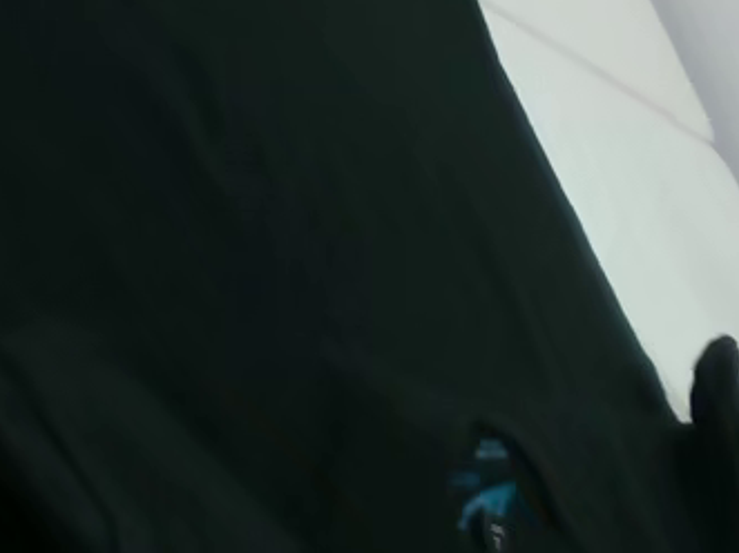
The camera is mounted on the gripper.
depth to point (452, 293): 46 centimetres
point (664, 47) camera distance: 100 centimetres
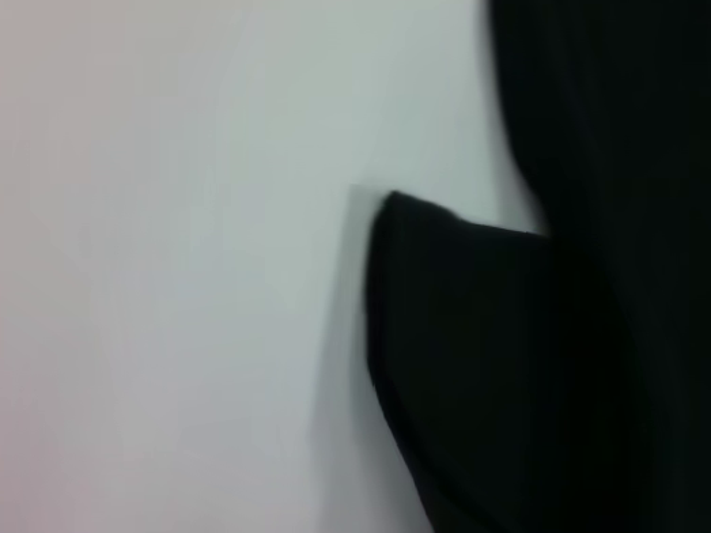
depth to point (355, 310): 21 centimetres
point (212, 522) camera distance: 18 centimetres
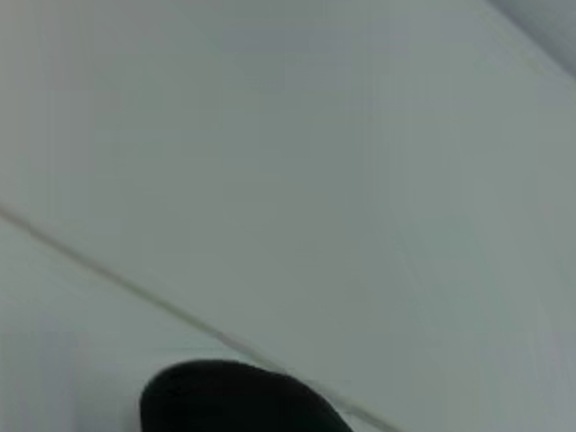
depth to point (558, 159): 80 centimetres
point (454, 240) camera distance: 54 centimetres
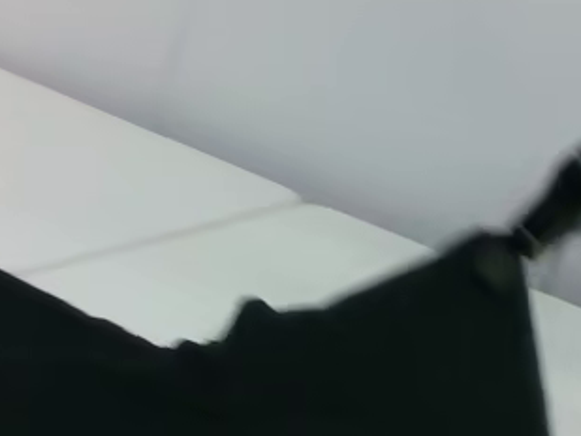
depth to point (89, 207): 78 centimetres
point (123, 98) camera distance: 106 centimetres
